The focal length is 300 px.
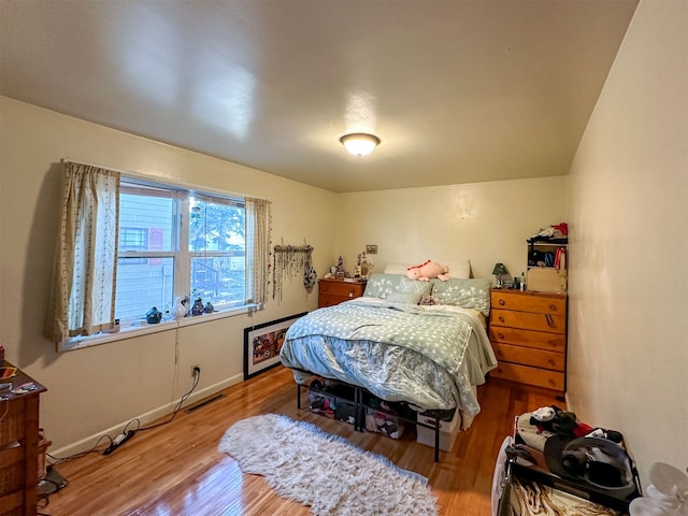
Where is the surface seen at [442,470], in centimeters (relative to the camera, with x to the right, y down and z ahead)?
(65, 140, 200)

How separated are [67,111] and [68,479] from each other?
2.29 metres

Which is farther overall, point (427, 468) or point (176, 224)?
point (176, 224)

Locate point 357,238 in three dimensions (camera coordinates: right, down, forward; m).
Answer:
(0.21, -0.31, 4.68)

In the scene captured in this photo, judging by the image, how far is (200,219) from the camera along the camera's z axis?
2945 millimetres

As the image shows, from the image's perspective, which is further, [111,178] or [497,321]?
[497,321]

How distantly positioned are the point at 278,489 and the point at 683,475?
72.4 inches

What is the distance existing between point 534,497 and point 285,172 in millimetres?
3322

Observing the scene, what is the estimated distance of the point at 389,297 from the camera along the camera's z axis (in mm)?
3676

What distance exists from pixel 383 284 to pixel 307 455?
226 centimetres

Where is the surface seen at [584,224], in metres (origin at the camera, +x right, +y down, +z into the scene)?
(1.62, -0.23, 2.04)

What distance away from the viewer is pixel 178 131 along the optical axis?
2268 millimetres

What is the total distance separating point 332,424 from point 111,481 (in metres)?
1.48

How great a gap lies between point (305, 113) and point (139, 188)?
5.14 ft

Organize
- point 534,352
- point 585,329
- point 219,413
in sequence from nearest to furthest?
point 585,329
point 219,413
point 534,352

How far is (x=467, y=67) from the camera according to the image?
4.60 ft

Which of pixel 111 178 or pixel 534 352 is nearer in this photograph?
pixel 111 178

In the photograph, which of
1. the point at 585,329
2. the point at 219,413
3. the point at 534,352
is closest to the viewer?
the point at 585,329

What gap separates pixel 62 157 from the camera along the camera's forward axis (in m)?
2.00

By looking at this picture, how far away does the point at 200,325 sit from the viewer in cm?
288

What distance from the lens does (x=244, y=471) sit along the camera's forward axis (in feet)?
6.40

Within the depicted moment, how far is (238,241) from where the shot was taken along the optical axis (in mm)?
3312

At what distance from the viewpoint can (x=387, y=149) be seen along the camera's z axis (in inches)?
103
